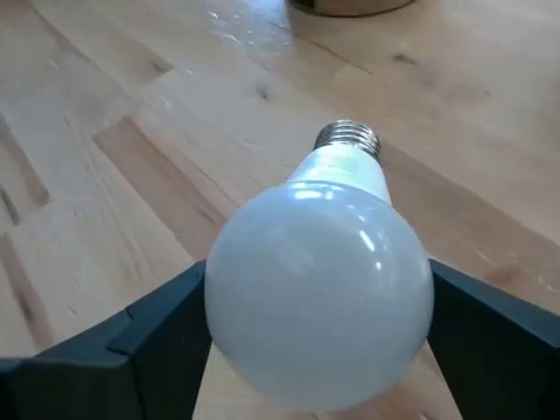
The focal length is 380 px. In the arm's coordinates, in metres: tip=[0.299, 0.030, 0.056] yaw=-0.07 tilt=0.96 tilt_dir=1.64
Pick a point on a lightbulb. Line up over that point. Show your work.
Lightbulb: pixel (319, 291)
Spot straight below the gripper: (319, 275)
Offset right in the image ≈ 0.002 m
Offset up in the image ≈ -0.015 m
Image right, in the arm's axes = (cos(yaw), sin(yaw)) = (cos(-0.07), sin(-0.07)) = (0.998, -0.070)
Image up, in the arm's axes = (-sin(yaw), cos(yaw)) = (0.070, 0.998)
Move = offset right × image right + offset up × image up = 0.002 × (0.998, -0.070) + (-0.015) × (0.070, 0.998) = (0.001, -0.015) m
New position = tip + move = (0.299, 0.030) + (0.001, -0.015) = (0.300, 0.015) m
Distance to move = √(0.001² + (-0.015)²) = 0.015 m
Lined up to begin with (within 0.02 m)? 0.015 < 0.02, so yes
